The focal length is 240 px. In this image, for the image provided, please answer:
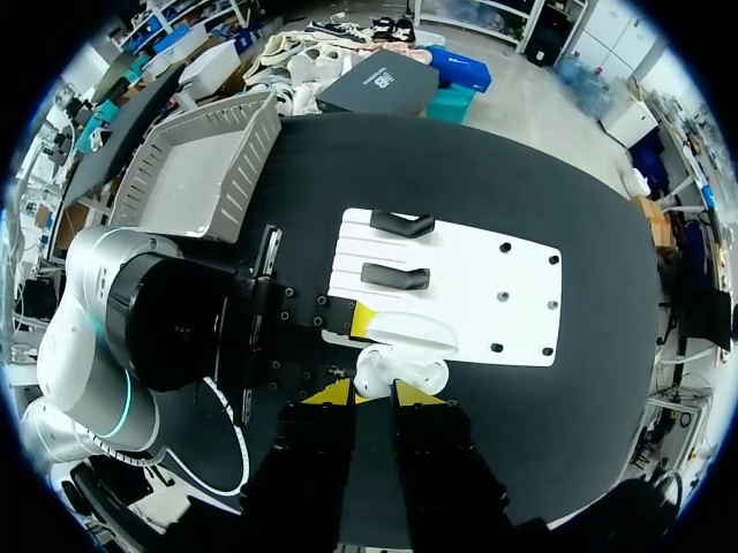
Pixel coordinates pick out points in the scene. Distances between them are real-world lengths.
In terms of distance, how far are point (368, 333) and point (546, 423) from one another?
0.323 m

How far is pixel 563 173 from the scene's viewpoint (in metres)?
0.288

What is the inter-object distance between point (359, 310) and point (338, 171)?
24.4cm

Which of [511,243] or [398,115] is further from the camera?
[398,115]

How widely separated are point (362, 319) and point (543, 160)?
15.94 inches

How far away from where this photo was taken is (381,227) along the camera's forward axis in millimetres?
256

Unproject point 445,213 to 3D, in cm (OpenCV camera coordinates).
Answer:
(9.0, -9.5, 28.5)

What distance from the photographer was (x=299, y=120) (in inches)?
12.55

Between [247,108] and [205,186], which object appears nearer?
[247,108]

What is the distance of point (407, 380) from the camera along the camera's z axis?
4.31 inches

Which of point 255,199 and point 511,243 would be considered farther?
point 255,199

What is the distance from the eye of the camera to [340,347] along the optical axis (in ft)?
0.888

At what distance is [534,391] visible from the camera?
251mm

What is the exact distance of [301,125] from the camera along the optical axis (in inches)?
12.47

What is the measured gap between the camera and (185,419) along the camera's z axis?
0.879ft

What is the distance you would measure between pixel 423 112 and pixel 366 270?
0.665 metres

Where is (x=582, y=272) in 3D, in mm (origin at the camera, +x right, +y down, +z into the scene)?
(314, -26, 266)
